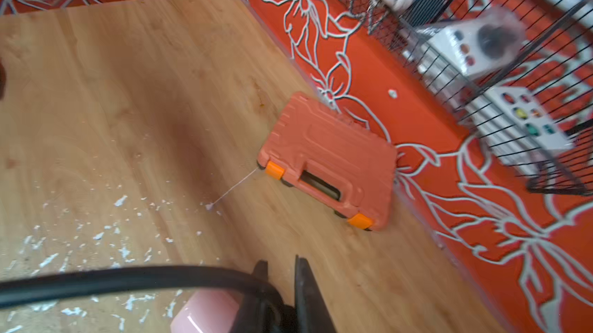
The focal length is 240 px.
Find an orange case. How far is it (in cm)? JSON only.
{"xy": [316, 142], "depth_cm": 47.7}
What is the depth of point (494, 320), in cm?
45.0
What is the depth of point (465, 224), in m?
0.476
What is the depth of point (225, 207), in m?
0.425
